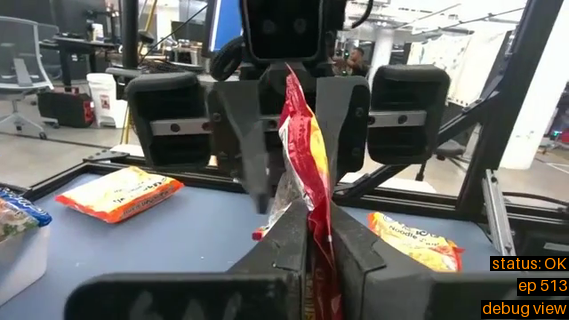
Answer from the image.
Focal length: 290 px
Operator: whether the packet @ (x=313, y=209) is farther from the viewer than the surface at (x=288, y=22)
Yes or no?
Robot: No
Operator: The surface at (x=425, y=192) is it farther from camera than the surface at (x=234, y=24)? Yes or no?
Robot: No
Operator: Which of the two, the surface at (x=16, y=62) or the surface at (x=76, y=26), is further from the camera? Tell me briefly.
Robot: That's the surface at (x=76, y=26).
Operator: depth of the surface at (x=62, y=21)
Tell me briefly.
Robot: Maybe 3.45 metres.
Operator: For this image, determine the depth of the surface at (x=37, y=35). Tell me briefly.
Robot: Roughly 3.02 metres from the viewpoint.
